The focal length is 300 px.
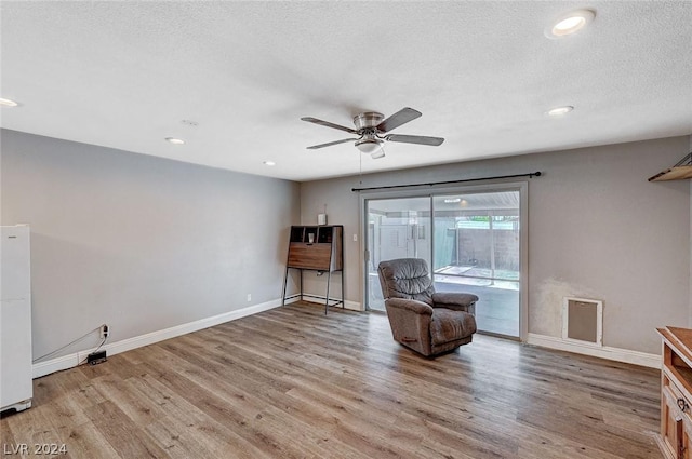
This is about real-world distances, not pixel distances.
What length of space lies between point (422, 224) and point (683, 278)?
9.45 ft

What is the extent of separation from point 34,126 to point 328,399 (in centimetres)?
364

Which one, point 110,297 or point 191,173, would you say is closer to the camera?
point 110,297

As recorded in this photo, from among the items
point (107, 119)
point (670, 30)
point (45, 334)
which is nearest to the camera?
point (670, 30)

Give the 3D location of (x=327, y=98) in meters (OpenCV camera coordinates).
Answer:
(-0.13, -0.92, 2.13)

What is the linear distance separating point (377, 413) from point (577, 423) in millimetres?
1508

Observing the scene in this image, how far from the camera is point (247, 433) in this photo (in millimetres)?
2215

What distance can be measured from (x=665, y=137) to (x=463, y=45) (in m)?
3.12

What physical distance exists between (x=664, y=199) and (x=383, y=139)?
122 inches

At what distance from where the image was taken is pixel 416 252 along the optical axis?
486 cm

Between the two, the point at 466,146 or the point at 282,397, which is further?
the point at 466,146

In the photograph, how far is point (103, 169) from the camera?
3500mm

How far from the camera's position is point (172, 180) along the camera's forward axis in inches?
163

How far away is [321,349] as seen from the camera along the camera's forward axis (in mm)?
3709

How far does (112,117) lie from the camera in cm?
253

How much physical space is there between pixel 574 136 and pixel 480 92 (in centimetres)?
175

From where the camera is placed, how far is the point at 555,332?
3.70 m

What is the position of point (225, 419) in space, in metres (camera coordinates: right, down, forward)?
(-0.95, 1.50, 2.38)

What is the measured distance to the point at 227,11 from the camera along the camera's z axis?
4.22 ft

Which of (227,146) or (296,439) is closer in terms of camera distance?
(296,439)

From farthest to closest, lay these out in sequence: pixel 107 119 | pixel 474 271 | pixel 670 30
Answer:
pixel 474 271
pixel 107 119
pixel 670 30

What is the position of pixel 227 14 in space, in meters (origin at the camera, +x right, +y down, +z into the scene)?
(-0.51, -0.93, 1.30)

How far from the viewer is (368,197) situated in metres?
5.30
